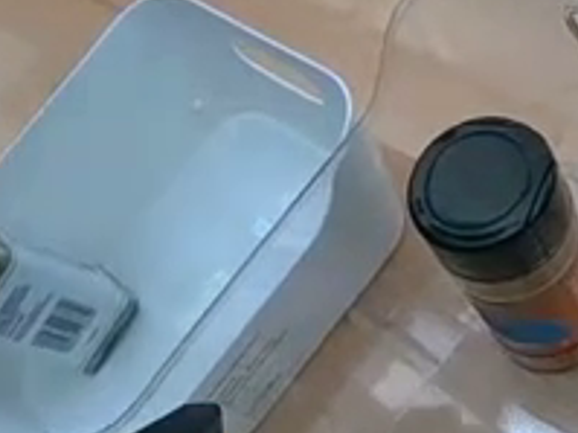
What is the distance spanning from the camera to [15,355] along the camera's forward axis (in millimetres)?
453

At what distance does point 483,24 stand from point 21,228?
22.8cm

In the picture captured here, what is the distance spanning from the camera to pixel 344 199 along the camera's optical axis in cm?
34.9

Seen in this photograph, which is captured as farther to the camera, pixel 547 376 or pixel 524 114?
pixel 524 114

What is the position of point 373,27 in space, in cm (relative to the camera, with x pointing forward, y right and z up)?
(46.4, 4.3, 9.2)

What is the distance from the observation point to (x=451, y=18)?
1.458ft

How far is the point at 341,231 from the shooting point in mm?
360

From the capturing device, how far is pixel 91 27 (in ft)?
1.836

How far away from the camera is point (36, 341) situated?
0.402m

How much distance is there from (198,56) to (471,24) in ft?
0.414

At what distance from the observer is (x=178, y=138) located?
0.462 metres

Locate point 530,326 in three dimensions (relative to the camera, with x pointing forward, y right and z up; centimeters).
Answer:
(30.4, 8.1, -3.7)

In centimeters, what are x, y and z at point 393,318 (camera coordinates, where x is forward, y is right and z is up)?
(38.6, 4.4, -4.2)

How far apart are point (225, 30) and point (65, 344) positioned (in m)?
0.150

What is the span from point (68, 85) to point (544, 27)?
210mm

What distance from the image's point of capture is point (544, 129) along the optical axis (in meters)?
0.395

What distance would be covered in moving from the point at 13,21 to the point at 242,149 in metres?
0.217

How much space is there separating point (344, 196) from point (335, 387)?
3.35 inches

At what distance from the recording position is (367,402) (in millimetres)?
374
